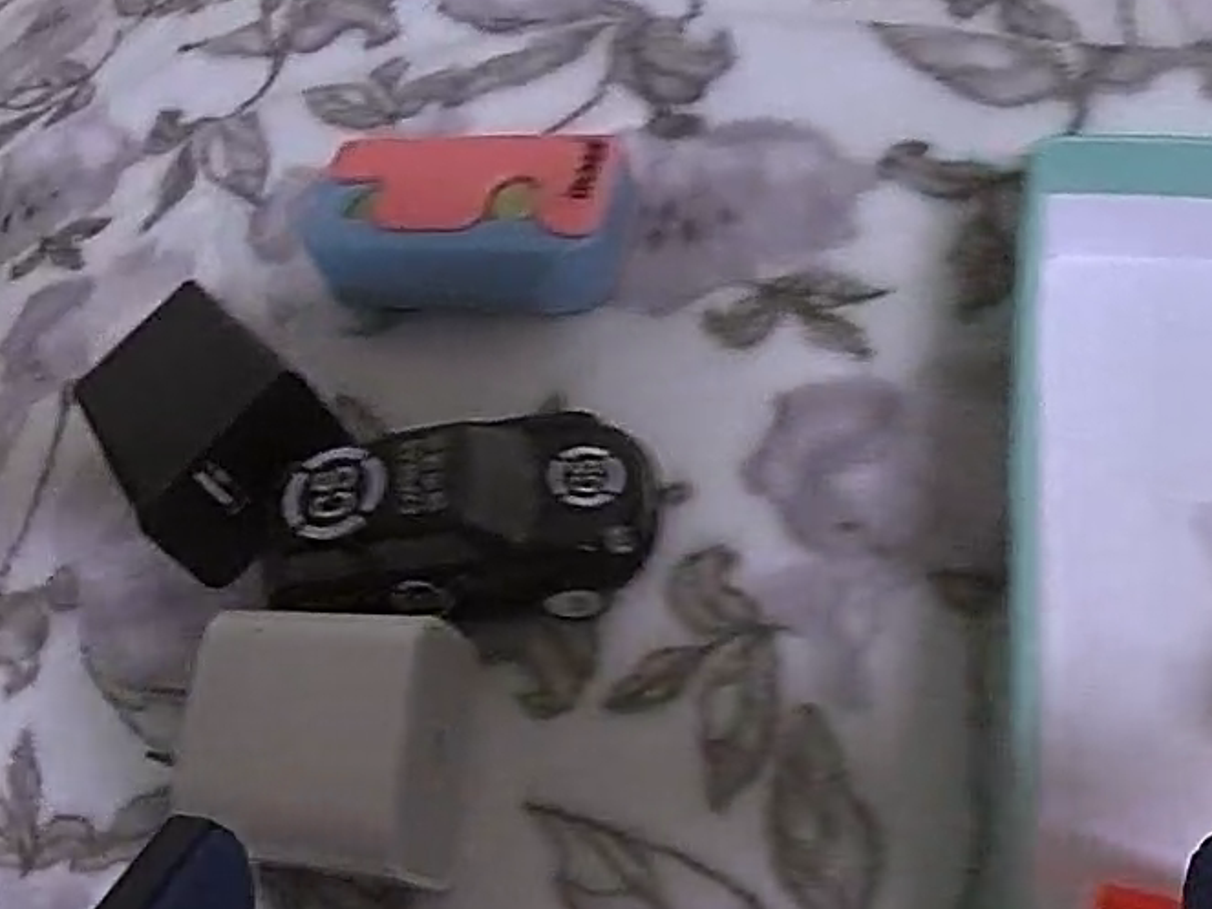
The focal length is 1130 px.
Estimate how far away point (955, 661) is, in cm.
18.1
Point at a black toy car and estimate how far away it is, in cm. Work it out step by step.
Pixel: (540, 507)
Opposite edges: (280, 515), (657, 515)
Apparent span = 657 - 280 = 377 px
Physical span ≈ 6.5 cm
Distance = focal length * physical span / apparent span = 1130 * 6.5 / 377 = 19.5 cm
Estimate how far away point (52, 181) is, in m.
0.29
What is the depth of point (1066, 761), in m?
0.17
